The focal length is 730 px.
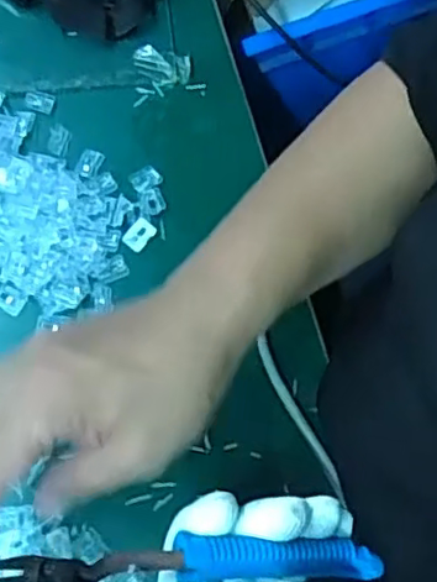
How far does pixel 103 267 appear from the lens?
49.0cm

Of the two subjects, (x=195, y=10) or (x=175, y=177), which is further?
(x=195, y=10)

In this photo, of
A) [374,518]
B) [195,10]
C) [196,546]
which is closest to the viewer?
[196,546]

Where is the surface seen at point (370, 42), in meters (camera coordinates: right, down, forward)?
(0.150, -0.244, 0.699)

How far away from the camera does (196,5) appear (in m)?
0.595

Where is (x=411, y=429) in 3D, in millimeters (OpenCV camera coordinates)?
(87, 61, 343)

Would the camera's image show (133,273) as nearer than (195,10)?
Yes

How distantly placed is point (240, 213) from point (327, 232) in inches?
1.91

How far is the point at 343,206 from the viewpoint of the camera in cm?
39.7

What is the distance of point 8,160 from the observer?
0.493 m

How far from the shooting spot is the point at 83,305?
483 millimetres

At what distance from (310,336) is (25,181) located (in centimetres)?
21.7

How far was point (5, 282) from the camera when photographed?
48.5cm

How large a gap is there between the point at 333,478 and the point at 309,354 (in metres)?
0.076

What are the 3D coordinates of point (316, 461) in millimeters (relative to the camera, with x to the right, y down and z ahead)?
(58, 99, 451)

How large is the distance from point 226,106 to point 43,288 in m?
0.193

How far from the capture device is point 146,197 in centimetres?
51.2

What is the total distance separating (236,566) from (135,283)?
0.675 ft

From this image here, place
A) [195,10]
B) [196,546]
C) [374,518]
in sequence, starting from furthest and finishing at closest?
1. [195,10]
2. [374,518]
3. [196,546]

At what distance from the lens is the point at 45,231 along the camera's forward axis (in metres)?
0.485

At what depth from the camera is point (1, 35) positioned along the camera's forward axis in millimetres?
566

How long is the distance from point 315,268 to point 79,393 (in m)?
0.145
